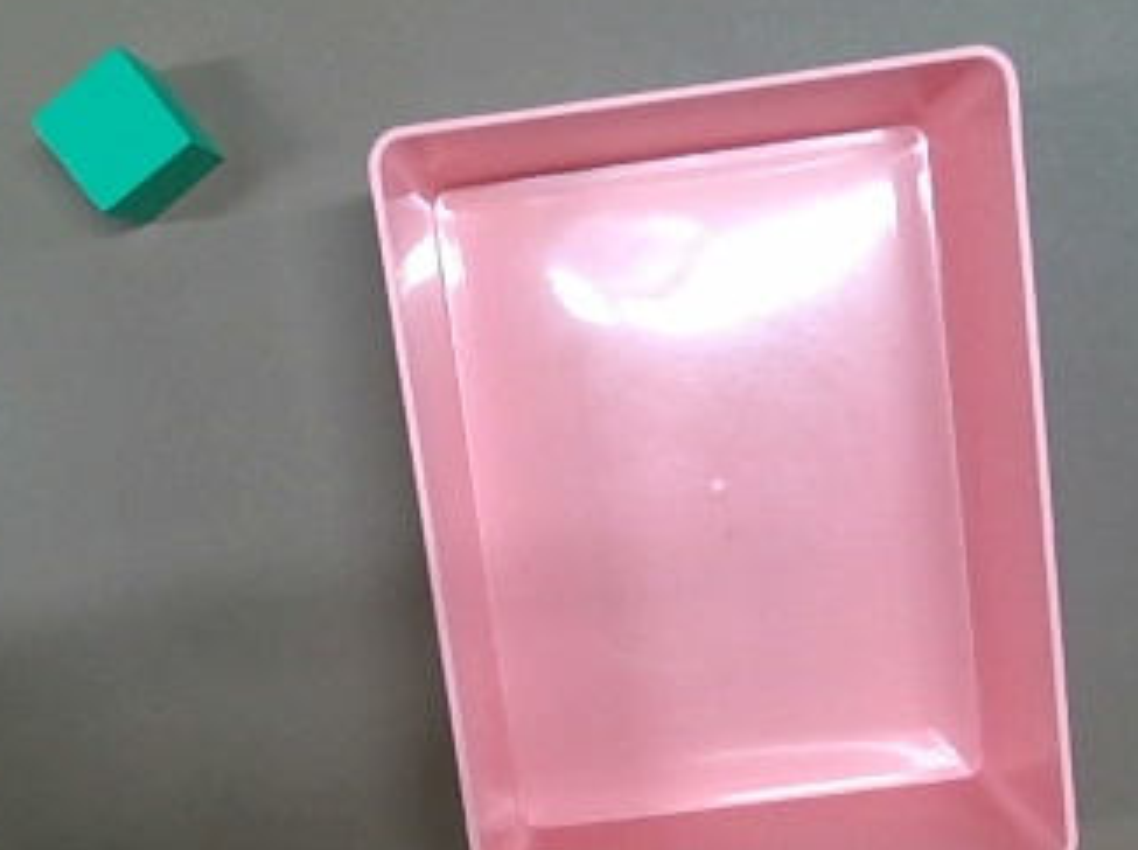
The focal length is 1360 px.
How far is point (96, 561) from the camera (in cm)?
63.3
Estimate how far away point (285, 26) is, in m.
0.59
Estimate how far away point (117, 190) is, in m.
0.56
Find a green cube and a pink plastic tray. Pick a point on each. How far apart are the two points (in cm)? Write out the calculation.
Green cube: at (117, 127), depth ~ 55.3 cm
Pink plastic tray: at (716, 330), depth ~ 60.7 cm
Difference in the image plane ~ 26.2 cm
Depth difference = 60.7 - 55.3 = 5.4 cm
Distance = sqrt(difference in the image plane**2 + depth difference**2) = sqrt(26.2**2 + 5.4**2) = 26.8 cm
